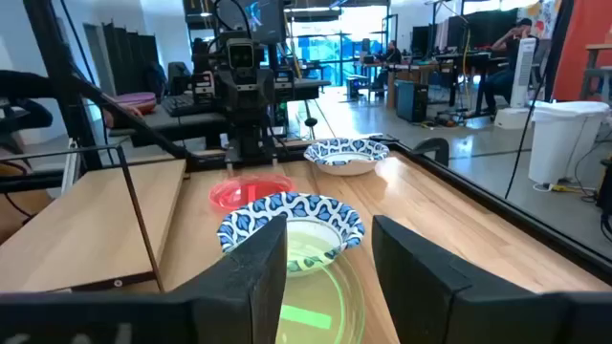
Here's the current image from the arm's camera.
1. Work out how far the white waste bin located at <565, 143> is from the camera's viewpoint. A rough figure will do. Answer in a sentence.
The camera depth at the white waste bin located at <565, 143> is 2.3 metres.
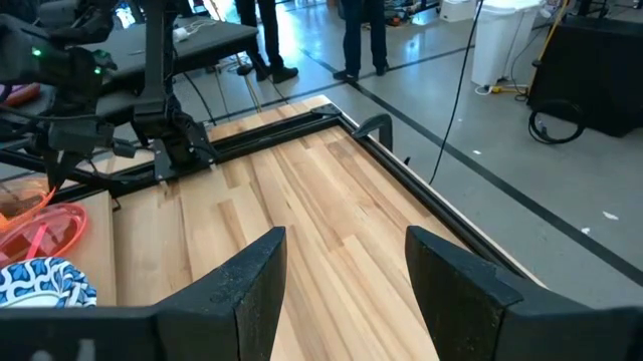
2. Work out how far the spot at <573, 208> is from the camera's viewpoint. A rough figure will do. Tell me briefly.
The camera depth at the spot at <573, 208> is 1.6 metres.
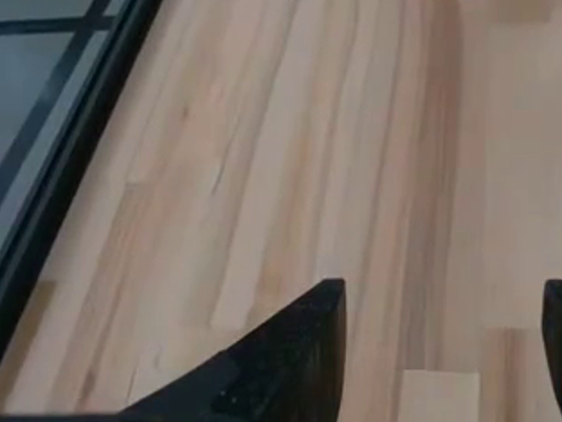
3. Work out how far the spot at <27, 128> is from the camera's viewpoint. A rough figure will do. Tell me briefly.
The camera depth at the spot at <27, 128> is 1.9 metres.
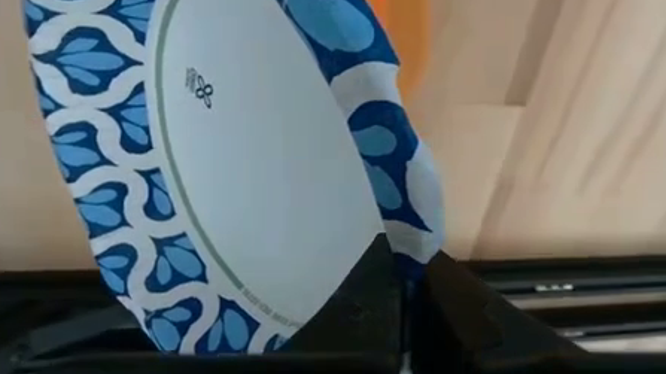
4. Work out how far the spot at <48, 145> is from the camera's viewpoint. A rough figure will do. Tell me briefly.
The camera depth at the spot at <48, 145> is 0.2 metres.
